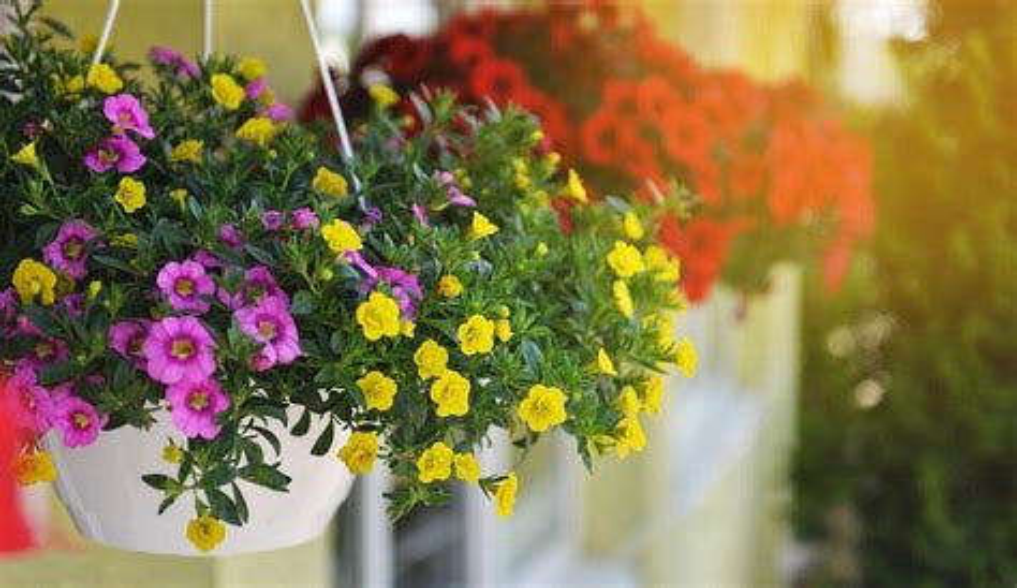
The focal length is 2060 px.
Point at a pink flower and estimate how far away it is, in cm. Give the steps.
Location: (179, 350)
Opposite edges: (142, 346), (213, 357)
Size in the image = √((213 - 142)² + (357 - 346)²) = 72 px
Real size ≈ 4.8 cm
Depth = focal length · real size / size in the image = 2060 · 4.8 / 72 = 137.3 cm
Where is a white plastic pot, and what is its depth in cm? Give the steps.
Location: (136, 503)
Opposite edges: (56, 488), (344, 498)
Size in the image = √((344 - 56)² + (498 - 488)²) = 288 px
Real size ≈ 21.9 cm
Depth = focal length · real size / size in the image = 2060 · 21.9 / 288 = 156.6 cm
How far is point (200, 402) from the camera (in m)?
1.401
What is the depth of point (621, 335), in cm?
169.5
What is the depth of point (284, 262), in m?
1.450
